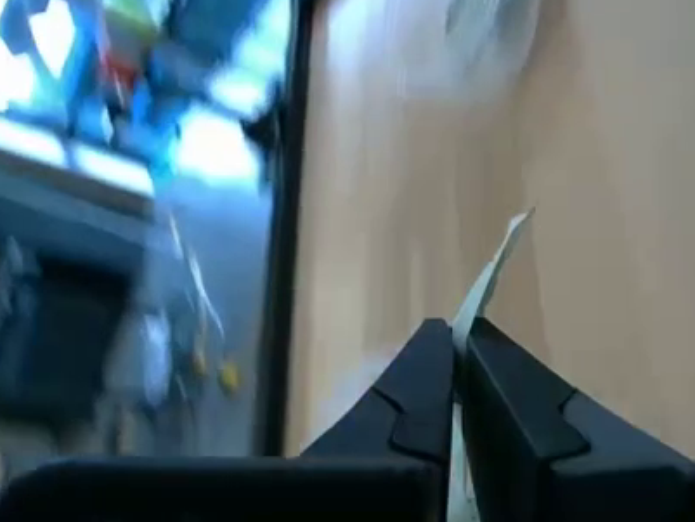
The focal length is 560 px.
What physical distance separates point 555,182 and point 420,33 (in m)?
0.205

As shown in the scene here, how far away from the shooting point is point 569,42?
0.919 ft

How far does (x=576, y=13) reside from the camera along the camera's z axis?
282 millimetres

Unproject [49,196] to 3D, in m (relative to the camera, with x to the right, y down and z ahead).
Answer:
(-2.164, -0.471, 4.221)

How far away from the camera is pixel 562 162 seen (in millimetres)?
263

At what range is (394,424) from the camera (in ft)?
0.213

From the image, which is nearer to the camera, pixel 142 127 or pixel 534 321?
pixel 534 321

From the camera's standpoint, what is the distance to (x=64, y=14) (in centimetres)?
343.1

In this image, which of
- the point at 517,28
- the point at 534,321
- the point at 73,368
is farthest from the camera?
the point at 73,368

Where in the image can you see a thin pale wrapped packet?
[489,281]

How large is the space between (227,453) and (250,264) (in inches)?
36.56

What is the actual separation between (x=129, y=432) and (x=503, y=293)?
3879mm

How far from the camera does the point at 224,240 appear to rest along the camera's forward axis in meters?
3.395

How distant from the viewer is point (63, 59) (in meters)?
3.648

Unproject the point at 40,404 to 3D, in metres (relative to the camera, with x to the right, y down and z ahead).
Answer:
(-1.604, 0.754, 3.068)

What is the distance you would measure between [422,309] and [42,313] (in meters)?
3.403

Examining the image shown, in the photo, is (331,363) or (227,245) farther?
(227,245)

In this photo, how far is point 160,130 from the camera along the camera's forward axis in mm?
4252
